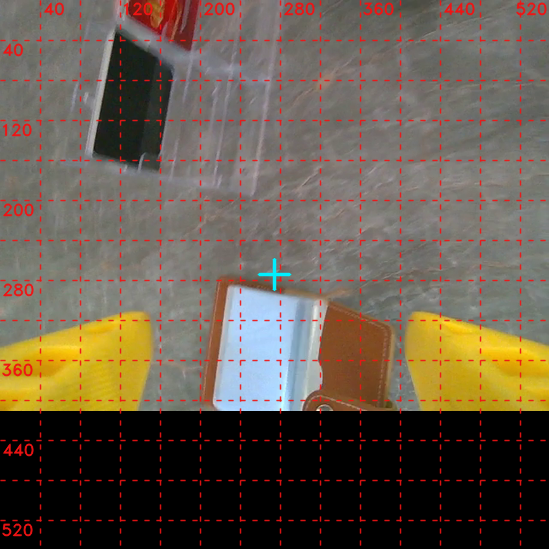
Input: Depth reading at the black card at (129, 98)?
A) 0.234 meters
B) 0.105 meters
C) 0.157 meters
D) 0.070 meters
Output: A) 0.234 meters
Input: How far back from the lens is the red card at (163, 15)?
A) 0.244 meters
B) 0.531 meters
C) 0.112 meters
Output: A) 0.244 meters
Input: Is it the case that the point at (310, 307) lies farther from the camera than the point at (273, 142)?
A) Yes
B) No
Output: B) No
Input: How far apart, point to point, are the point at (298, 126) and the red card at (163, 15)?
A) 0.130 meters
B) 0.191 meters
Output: A) 0.130 meters
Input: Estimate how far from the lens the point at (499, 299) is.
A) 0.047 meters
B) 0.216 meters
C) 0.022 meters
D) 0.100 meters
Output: B) 0.216 meters
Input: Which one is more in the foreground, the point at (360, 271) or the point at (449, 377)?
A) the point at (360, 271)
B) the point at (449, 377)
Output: B) the point at (449, 377)
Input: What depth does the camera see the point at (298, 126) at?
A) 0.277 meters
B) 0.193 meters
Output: A) 0.277 meters
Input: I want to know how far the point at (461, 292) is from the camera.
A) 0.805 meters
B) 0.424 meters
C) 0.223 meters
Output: C) 0.223 meters
